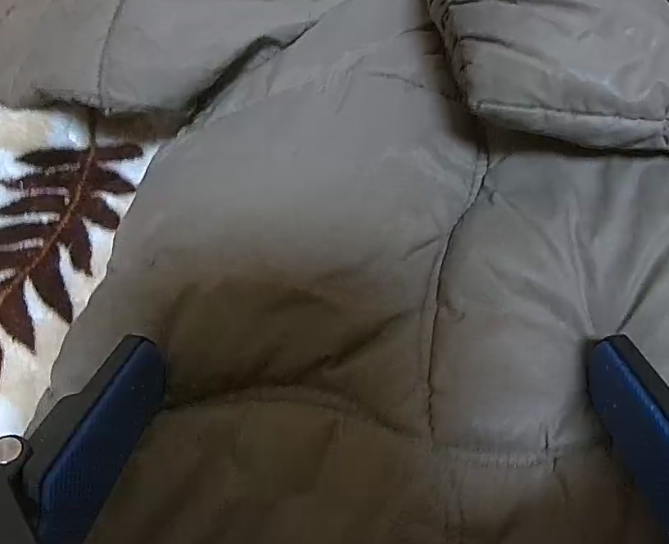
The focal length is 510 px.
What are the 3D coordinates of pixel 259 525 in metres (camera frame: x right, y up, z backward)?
(-0.016, -0.051, -0.092)

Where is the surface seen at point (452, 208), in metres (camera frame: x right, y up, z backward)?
(0.029, 0.015, -0.119)

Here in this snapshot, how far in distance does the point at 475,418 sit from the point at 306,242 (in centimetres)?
5.6

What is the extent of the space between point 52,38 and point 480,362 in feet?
0.639

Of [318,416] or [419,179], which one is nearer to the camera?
[318,416]

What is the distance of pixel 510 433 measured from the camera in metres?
0.093

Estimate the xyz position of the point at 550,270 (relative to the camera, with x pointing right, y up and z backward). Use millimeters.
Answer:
(48, -1, -105)

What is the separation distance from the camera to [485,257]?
0.111 m

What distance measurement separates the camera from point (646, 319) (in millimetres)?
95

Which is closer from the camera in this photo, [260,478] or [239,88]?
[260,478]

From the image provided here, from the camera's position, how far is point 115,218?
179 millimetres

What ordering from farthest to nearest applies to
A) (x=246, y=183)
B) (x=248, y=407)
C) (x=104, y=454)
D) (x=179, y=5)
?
1. (x=179, y=5)
2. (x=246, y=183)
3. (x=248, y=407)
4. (x=104, y=454)

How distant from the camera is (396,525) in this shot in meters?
0.088

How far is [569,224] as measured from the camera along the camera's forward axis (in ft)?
0.355

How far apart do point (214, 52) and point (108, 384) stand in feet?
0.382

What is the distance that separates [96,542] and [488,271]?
108mm

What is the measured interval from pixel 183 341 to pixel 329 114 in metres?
0.075

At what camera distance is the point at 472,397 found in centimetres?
9.8

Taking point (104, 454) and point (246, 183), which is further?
point (246, 183)

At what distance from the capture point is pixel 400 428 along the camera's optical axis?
98 mm

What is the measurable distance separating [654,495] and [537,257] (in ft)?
0.193

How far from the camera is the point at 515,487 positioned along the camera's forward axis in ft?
0.287

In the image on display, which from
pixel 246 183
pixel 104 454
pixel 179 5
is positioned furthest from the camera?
pixel 179 5
